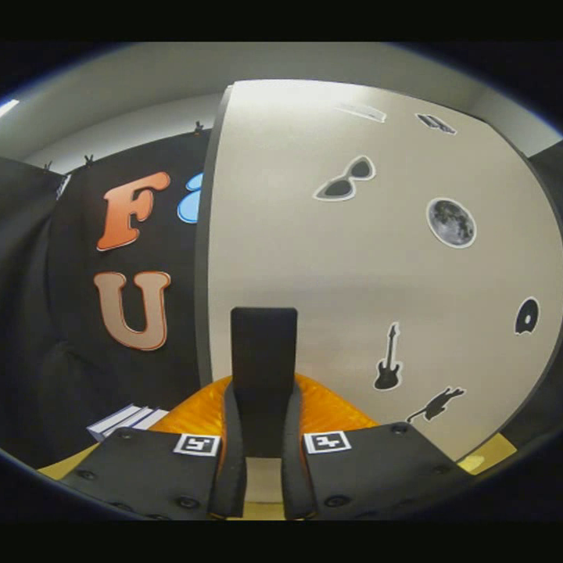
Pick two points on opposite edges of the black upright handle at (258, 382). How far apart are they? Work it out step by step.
Real size: about 3.3 cm
Edge pixels: (231, 382), (295, 382)
Apparent size = 295 - 231 = 64 px
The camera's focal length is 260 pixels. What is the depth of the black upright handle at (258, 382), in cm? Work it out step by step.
Distance = focal length * real size / apparent size = 260 * 3.3 / 64 = 13.4 cm
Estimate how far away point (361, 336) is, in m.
0.170
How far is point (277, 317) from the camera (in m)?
0.124
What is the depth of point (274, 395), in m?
0.124
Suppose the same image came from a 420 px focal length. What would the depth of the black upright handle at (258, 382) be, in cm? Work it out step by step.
Distance = focal length * real size / apparent size = 420 * 3.3 / 64 = 21.7 cm
